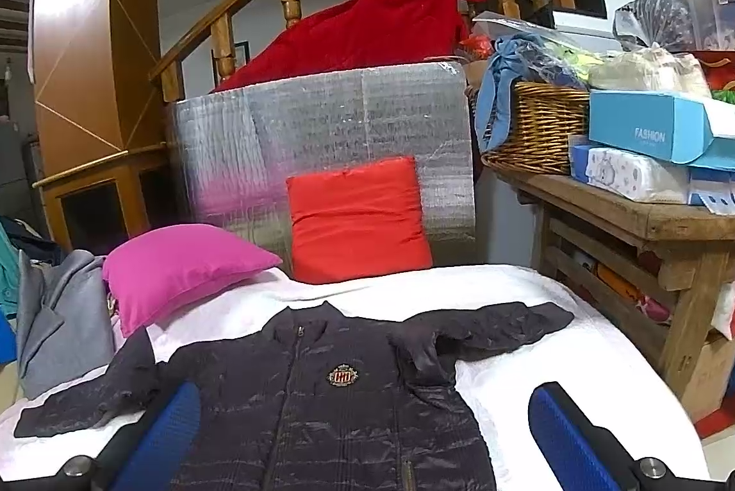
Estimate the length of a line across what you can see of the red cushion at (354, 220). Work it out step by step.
Actual size ~ 39.2 cm
Edges: (292, 230), (421, 211)
Size in the image = sqrt((421 - 292)**2 + (230 - 211)**2) = 130 px
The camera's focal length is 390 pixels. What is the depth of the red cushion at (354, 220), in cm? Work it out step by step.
Depth = focal length * actual size / size in the image = 390 * 39.2 / 130 = 117.6 cm
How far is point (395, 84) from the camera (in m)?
1.132
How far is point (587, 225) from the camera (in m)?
1.070
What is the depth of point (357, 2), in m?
1.053
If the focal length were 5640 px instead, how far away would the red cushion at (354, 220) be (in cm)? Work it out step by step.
Depth = focal length * actual size / size in the image = 5640 * 39.2 / 130 = 1700.7 cm
